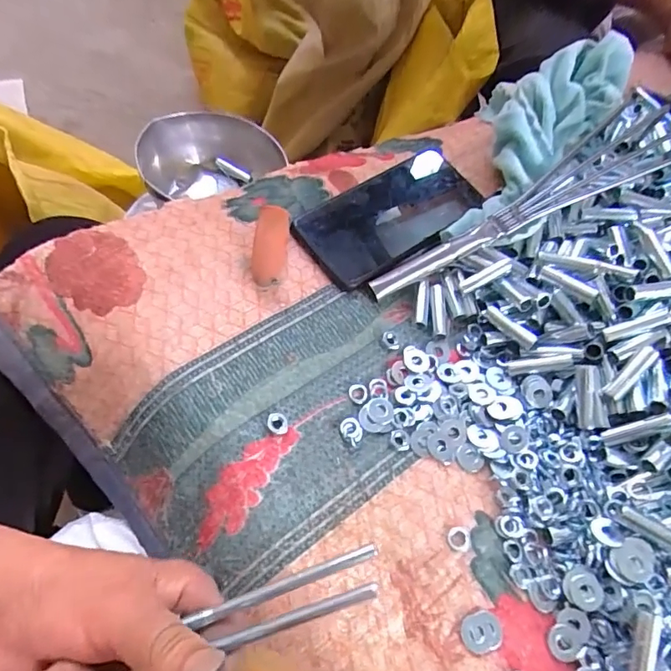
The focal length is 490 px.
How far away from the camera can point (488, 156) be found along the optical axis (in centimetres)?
45.7

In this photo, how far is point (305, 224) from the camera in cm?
38.9

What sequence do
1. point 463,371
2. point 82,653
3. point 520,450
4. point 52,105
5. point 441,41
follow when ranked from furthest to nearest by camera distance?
point 52,105
point 441,41
point 463,371
point 520,450
point 82,653

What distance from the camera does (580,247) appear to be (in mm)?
388

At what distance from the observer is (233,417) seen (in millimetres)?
316

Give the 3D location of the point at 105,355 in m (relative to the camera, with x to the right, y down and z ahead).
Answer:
(-0.157, 0.014, 0.335)

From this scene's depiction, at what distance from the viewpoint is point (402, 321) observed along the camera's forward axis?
37.1 cm

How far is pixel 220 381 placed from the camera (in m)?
0.326

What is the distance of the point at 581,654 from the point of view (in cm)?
28.0

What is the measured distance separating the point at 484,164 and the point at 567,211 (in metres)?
0.089

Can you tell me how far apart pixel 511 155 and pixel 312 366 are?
0.246m

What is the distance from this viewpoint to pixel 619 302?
35.5cm

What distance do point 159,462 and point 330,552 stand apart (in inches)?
4.89

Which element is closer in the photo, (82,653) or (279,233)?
(82,653)

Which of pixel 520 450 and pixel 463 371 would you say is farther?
pixel 463 371

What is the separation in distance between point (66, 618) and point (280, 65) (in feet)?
3.505

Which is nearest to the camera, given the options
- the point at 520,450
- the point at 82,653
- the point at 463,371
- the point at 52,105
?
the point at 82,653

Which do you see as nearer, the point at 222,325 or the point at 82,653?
the point at 82,653

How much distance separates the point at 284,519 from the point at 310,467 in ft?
0.117

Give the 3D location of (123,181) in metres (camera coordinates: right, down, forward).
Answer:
(-0.307, -0.224, 0.712)

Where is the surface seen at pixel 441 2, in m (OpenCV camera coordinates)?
(0.165, -0.521, 0.767)

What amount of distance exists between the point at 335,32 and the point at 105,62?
69.5cm

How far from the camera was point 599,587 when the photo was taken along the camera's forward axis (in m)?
0.288
